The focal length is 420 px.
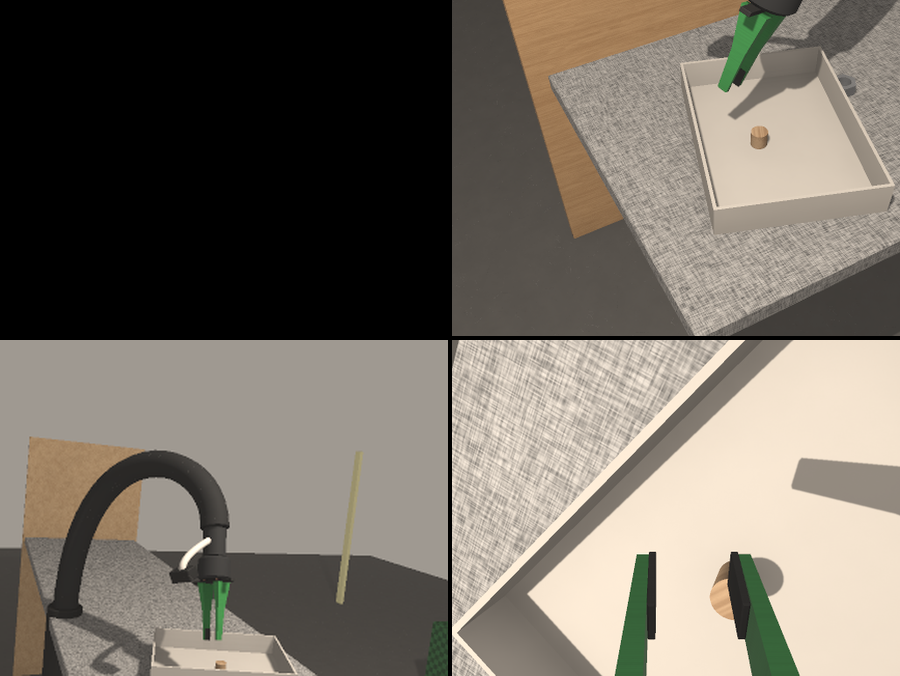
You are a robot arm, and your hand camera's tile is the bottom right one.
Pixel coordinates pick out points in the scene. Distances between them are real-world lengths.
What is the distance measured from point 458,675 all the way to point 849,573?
295 millimetres

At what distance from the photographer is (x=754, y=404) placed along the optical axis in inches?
7.71

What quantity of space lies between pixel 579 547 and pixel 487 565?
7.7cm

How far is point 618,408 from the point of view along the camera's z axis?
21.8cm

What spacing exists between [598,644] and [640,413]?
150 mm

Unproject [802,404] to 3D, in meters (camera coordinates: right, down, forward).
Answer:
(0.058, -0.047, 0.190)

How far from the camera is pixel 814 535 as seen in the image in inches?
8.17

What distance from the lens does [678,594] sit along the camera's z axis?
24.0cm

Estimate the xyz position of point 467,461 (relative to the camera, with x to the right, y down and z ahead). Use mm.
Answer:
(-131, -29, 257)

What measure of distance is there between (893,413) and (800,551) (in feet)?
0.25

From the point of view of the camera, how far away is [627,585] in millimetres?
248

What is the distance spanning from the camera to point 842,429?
189 mm

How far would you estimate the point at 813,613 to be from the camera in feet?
0.72

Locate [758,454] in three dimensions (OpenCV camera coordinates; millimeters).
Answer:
(40, -26, 203)

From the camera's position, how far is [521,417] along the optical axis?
236mm

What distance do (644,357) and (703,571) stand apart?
117 millimetres

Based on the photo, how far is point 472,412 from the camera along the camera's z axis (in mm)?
245
